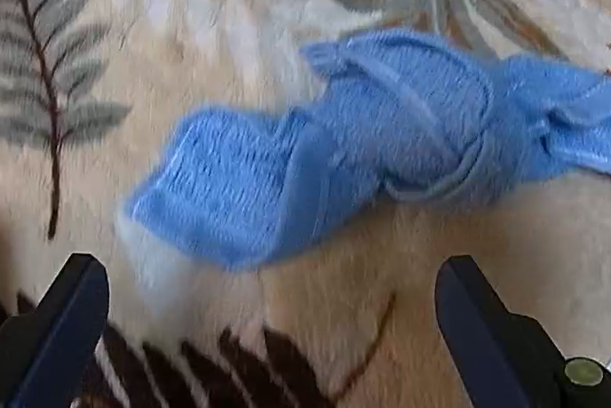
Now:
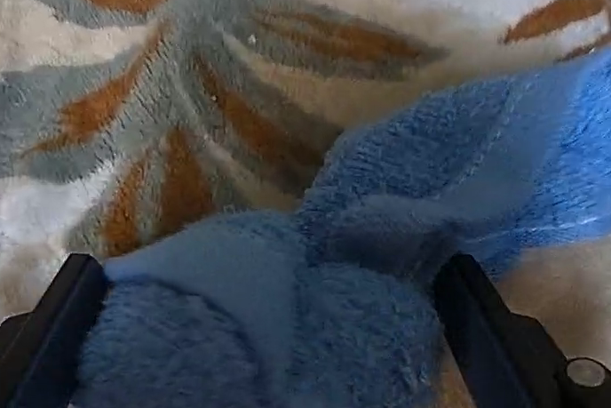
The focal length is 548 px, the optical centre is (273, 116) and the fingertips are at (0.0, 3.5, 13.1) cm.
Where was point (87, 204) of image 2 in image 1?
[361, 24]
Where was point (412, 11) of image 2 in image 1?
[561, 32]
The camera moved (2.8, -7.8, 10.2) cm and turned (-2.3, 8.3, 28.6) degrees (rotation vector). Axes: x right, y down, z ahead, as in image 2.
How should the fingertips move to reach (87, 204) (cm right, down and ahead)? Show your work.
In image 1: (361, 24)
Lens distortion: small
With the camera's turn undone = (361, 24) rotated by (2.3, -8.3, -28.6) degrees = (224, -9)
Disparity in y = -9 - 204 = -213 px
Pixels from centre = -9 - 116 = -125 px
Depth = (focal length * move down - pixels from centre * move ahead) / disparity = (548 * (-7.8) - (-125) * 10.2) / (-213) = (-4274.4 - (-1275)) / (-213) = -2999.4 / (-213) = 14.1 cm
Right of the camera ~ -5.0 cm
Down from the camera ~ 2.3 cm
Offset = (right, down, depth) - fingertips = (-5.0, 2.3, 14.1) - (0.0, 3.5, 13.1) = (-5.0, -1.2, 1.0) cm
If I closed now, would that point be between the fingertips? maybe
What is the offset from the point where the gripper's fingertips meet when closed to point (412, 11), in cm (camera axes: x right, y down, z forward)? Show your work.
In image 1: (561, 32)
Lens distortion: too large to triangulate
Depth by eye ~ 16.7 cm
Right of the camera ~ 4.4 cm
Down from the camera ~ -3.3 cm
Offset = (right, down, depth) - fingertips = (4.4, -3.3, 16.7) - (0.0, 3.5, 13.1) = (4.4, -6.8, 3.6) cm
If I closed now, would that point be between the fingertips? no
